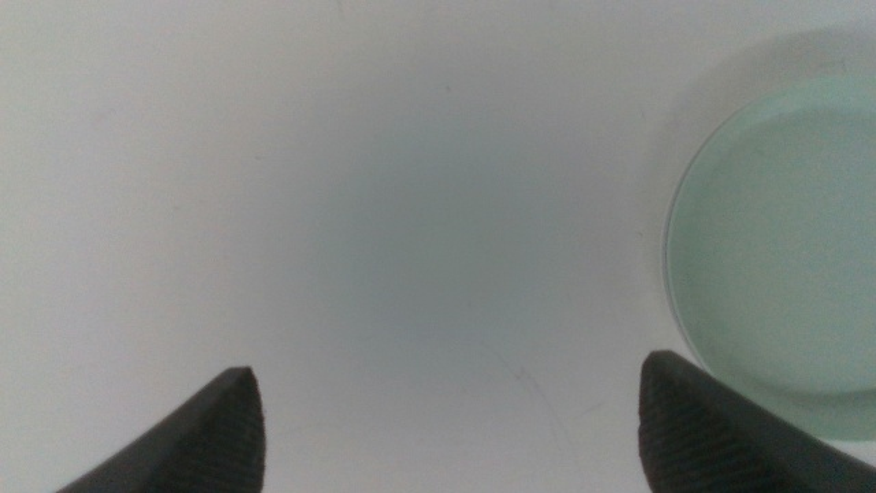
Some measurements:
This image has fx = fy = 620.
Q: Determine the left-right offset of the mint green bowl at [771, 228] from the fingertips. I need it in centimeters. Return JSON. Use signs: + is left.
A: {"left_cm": -17.6}
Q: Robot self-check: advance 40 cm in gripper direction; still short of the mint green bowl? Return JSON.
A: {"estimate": false}
